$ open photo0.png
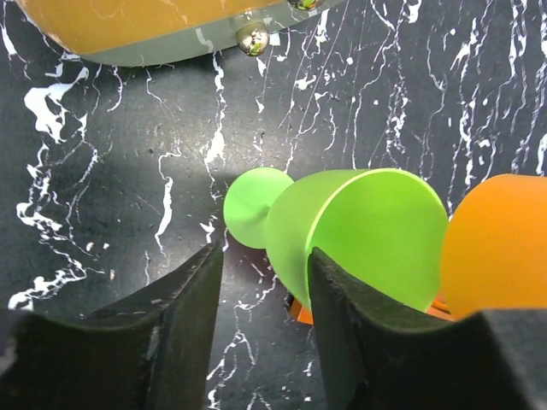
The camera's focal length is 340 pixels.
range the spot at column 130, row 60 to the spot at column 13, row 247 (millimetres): 163
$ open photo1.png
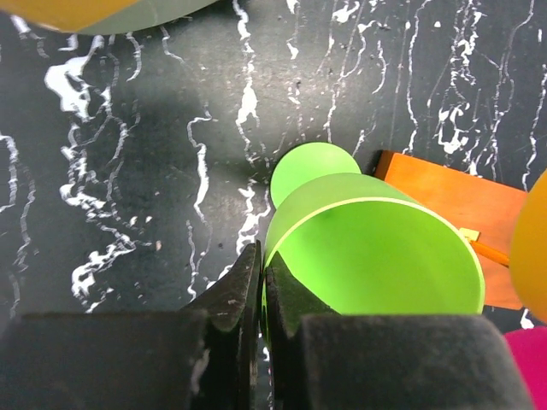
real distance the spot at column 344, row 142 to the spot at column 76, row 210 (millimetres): 220
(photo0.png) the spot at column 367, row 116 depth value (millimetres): 332
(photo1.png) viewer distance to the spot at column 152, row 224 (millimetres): 269
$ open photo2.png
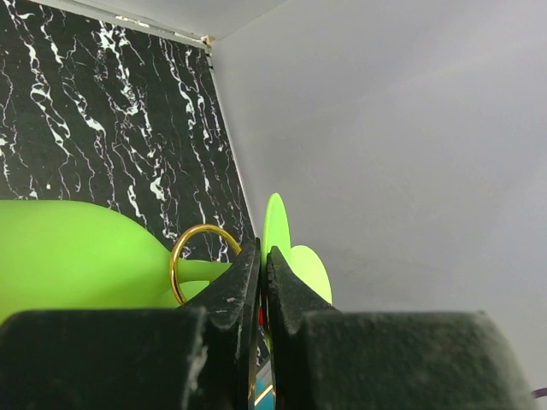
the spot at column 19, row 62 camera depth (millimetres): 428
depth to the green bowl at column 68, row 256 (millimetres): 152
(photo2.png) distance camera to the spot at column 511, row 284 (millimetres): 561
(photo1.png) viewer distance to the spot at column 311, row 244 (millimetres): 187
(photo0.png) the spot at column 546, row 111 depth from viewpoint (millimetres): 424
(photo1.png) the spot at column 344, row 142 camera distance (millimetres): 281
